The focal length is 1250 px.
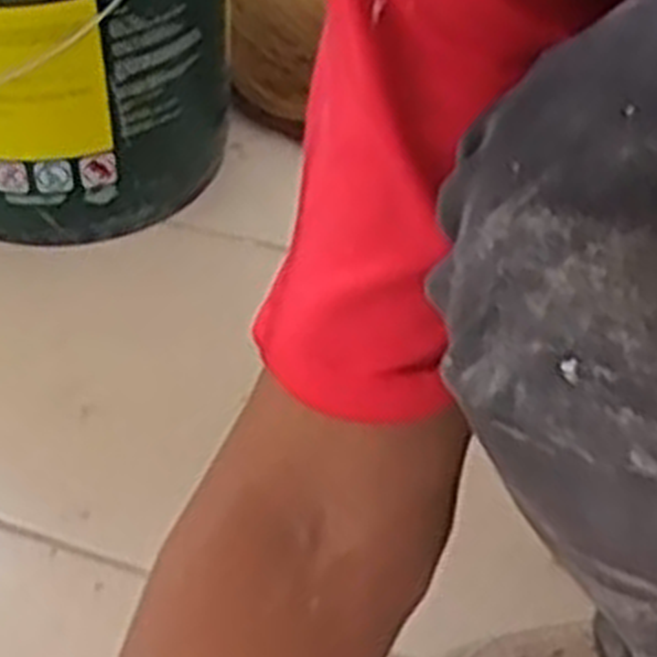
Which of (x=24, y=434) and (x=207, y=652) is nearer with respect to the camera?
(x=207, y=652)

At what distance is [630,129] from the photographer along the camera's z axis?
221mm

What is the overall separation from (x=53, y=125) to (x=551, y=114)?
0.67 metres

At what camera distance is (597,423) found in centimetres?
23.4

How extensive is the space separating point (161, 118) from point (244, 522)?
1.777 feet

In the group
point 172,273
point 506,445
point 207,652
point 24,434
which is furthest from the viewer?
point 172,273

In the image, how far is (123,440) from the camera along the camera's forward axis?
79.2cm

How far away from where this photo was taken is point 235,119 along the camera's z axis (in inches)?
39.73

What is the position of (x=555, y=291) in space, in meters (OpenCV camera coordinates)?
(0.040, -0.007, 0.228)

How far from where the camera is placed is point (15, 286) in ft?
2.99

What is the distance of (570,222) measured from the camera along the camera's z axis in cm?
22.3

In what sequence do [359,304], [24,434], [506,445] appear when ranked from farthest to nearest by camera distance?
[24,434] → [359,304] → [506,445]

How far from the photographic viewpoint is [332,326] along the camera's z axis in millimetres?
351

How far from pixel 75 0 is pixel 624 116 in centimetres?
63.1

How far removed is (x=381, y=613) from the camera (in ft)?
1.39

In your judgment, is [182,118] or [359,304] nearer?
[359,304]

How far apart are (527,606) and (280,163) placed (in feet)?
1.39

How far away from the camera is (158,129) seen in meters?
0.90

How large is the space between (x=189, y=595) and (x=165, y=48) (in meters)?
0.54

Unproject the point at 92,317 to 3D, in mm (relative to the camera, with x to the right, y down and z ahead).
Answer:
(-168, -8, 877)

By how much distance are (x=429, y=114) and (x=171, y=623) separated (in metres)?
0.19

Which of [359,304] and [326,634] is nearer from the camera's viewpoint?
[359,304]

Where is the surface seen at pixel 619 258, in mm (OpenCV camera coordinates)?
(49, -12, 218)
